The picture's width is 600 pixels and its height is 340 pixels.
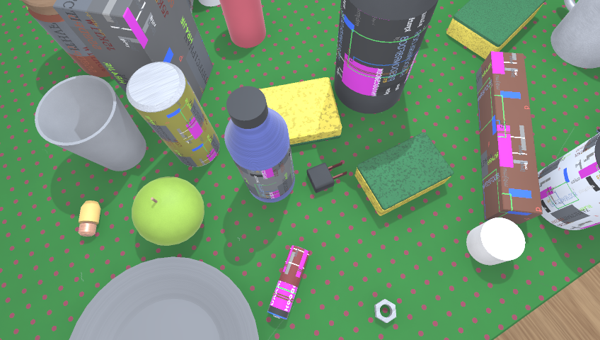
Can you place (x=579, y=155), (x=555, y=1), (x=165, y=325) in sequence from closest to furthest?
1. (x=579, y=155)
2. (x=165, y=325)
3. (x=555, y=1)

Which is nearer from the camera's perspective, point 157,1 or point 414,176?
point 157,1

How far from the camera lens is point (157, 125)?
33.7 cm

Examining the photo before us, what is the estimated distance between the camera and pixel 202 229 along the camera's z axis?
1.333 ft

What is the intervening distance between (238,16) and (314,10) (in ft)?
0.42

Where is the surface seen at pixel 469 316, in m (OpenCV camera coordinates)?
(0.170, 0.146, 0.363)

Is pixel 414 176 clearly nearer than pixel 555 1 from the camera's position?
Yes

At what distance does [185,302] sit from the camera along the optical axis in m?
0.37

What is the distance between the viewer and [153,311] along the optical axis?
0.37 m

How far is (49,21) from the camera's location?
0.39 m

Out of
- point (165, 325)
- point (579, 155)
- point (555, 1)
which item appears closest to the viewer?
point (579, 155)

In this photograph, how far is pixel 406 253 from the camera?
1.273 ft

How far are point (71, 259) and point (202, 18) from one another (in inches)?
14.00

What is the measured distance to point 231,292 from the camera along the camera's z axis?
363mm

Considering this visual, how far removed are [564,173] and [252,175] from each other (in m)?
0.30

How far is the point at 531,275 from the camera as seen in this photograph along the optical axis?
375mm

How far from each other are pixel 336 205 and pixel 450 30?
11.23 inches

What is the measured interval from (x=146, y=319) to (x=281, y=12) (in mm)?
427

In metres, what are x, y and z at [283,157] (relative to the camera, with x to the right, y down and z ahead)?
(-0.015, -0.011, 0.325)

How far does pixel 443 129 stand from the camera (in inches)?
17.36

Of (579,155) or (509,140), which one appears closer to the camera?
(579,155)

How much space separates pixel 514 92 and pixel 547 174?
3.84 inches

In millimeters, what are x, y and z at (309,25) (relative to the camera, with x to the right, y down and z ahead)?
(13, -202, 508)
